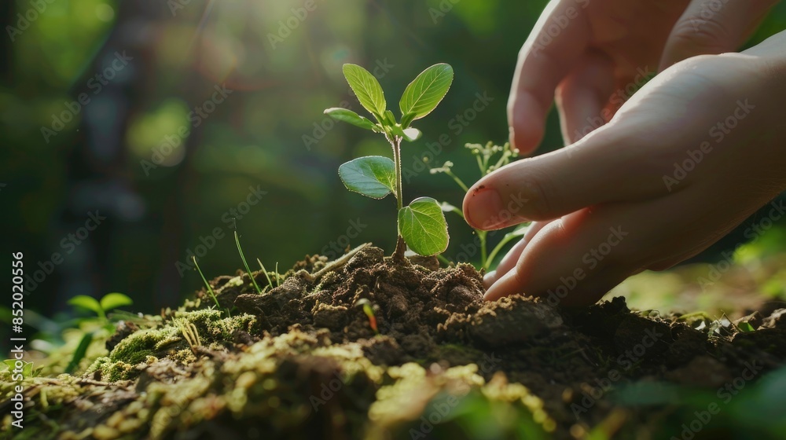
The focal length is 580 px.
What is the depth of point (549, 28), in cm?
29.7
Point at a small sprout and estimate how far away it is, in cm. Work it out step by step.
Location: (386, 170)
Endpoints: (367, 71), (403, 261)
Size in pixels = √((403 − 367)² + (261 − 71)²) = 193 px
Actual size ≈ 6.9 cm
Depth = focal length × actual size ÷ size in pixels = 580 × 6.9 ÷ 193 = 20.7 cm
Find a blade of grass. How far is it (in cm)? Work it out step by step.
Location: (246, 263)
Endpoints: (235, 230), (260, 294)
Size in pixels = √((260 − 235)² + (294 − 230)²) = 69 px
Actual size ≈ 2.6 cm
Depth = focal length × actual size ÷ size in pixels = 580 × 2.6 ÷ 69 = 21.9 cm
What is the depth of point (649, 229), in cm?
19.4
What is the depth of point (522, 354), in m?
0.169
